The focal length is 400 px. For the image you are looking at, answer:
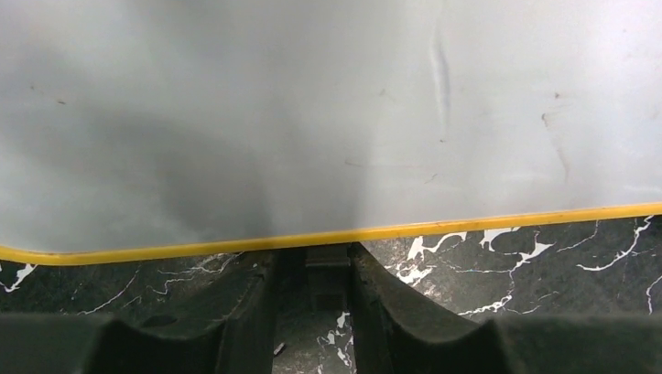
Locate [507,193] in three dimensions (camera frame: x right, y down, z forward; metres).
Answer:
(0.051, 0.002, 0.116)

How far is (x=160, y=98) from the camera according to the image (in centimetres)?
8.6

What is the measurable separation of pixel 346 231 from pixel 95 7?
3.31 inches

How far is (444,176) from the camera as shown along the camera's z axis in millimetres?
109

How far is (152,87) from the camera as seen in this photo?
0.276 feet

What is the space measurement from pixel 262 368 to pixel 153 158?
0.058m

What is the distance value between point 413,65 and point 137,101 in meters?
0.060

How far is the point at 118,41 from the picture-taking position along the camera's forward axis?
0.077 meters

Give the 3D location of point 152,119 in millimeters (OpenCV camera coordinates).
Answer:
(-41, -15, 89)

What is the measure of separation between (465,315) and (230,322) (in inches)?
4.60

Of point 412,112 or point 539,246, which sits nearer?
point 412,112

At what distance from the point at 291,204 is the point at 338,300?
46 mm

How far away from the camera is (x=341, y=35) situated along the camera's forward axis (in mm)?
81

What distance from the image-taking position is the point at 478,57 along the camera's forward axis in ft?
0.283

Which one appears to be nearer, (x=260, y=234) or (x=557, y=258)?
(x=260, y=234)

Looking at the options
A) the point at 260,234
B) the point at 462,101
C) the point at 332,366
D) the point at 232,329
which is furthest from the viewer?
the point at 332,366

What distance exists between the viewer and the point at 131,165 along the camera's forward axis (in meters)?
0.097

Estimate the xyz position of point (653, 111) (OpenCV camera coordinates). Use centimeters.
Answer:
(7.9, -1.9, 10.0)

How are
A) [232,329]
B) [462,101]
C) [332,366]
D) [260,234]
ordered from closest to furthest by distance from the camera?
[232,329], [462,101], [260,234], [332,366]

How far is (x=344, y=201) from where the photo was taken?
11.3 cm

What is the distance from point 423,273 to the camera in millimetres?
156

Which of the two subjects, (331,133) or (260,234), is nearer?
(331,133)

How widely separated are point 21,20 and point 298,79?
5.4 cm
